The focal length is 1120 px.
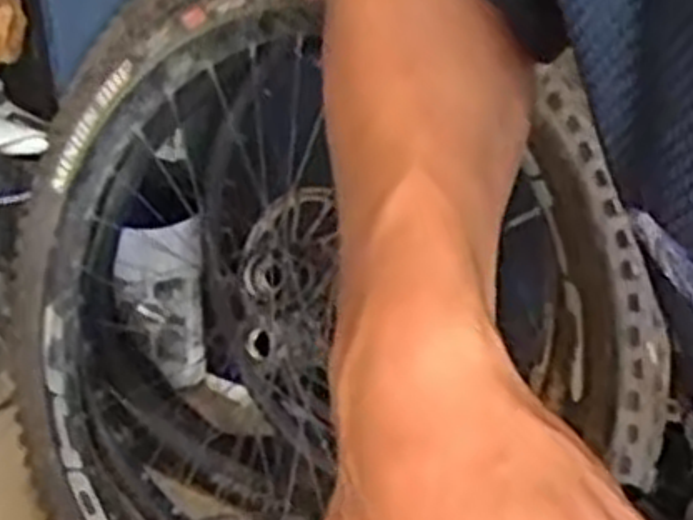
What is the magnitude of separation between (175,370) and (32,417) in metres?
0.381

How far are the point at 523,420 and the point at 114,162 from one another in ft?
2.929

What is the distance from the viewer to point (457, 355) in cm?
31.0

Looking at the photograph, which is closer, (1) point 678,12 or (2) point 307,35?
(1) point 678,12

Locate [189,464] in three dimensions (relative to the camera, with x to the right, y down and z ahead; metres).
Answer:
(-0.167, 0.217, 1.183)

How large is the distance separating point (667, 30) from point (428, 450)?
121 millimetres

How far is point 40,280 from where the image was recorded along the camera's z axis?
1143 mm

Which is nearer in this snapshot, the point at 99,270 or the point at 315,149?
the point at 315,149

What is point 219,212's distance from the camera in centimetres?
115.0

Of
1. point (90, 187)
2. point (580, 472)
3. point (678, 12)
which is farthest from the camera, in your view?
point (90, 187)

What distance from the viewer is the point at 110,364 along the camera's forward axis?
1.184 meters

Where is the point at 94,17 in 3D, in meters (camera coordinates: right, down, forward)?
(-0.323, -0.310, 1.423)

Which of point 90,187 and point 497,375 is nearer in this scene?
point 497,375

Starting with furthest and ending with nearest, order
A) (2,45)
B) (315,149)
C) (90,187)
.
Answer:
(2,45)
(90,187)
(315,149)

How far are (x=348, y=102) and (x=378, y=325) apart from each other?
0.351ft

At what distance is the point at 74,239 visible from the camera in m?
1.155

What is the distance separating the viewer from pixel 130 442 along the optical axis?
116.8 cm

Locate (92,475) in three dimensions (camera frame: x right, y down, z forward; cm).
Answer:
(-26.0, 22.1, 113.5)

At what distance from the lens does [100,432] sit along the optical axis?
1.157 m

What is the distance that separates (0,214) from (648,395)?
809 mm

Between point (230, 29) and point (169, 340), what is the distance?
0.539 meters

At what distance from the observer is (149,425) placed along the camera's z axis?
3.891ft

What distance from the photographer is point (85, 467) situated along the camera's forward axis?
113.7 cm
